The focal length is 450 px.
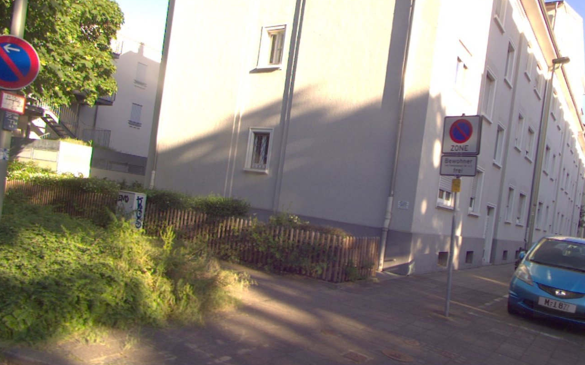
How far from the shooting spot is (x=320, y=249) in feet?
26.8

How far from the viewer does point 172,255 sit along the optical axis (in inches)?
239

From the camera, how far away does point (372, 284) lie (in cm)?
863

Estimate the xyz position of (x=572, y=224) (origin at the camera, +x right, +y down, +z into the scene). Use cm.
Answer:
(2698, 380, 4057)

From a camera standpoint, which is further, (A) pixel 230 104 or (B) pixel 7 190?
(A) pixel 230 104

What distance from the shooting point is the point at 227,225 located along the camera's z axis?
31.7 ft

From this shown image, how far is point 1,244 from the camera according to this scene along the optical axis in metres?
5.08

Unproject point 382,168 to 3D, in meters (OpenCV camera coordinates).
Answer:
(2.28, -0.35, 11.12)

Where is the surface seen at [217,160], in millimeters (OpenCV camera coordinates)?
(-2394, -687, 14937)

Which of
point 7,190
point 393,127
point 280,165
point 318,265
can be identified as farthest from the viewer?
point 280,165

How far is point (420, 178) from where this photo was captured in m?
10.5

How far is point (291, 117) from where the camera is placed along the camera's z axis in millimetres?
13117

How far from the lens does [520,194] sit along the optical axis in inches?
779

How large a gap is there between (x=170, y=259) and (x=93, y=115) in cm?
2970

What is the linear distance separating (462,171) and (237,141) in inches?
351

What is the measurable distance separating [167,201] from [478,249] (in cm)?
1035

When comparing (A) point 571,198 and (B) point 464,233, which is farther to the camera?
(A) point 571,198

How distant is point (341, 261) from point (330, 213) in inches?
154

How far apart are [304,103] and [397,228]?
4.49m

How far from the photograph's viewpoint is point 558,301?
21.8 feet

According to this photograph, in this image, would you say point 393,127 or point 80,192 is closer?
point 393,127

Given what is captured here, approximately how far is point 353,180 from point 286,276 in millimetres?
4007

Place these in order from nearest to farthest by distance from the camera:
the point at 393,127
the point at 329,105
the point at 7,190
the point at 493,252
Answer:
the point at 7,190, the point at 393,127, the point at 329,105, the point at 493,252
